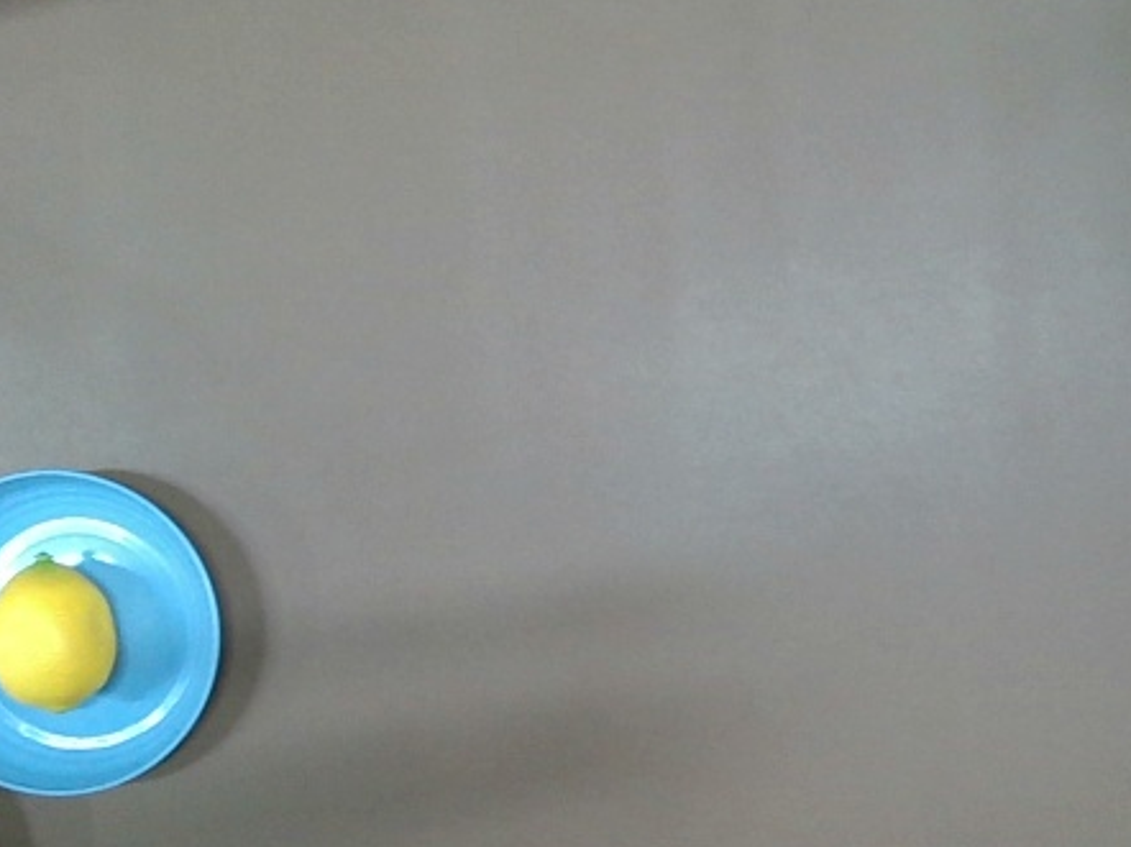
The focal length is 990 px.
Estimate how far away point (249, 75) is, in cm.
60.5
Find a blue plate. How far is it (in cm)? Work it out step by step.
Pixel: (72, 518)
Edge pixels: (55, 472), (55, 794)
Apparent size = 794 - 472 = 322 px
Physical size: about 19.6 cm
Depth = focal length * physical size / apparent size = 990 * 19.6 / 322 = 60.3 cm
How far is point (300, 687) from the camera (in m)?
0.620
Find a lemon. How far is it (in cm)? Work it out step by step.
Pixel: (52, 630)
Edge pixels: (3, 591), (98, 687)
Apparent size = sqrt((98 - 3)^2 + (687 - 591)^2) = 135 px
Physical size: about 7.5 cm
Depth = focal length * physical size / apparent size = 990 * 7.5 / 135 = 55.0 cm
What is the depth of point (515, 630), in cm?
61.9
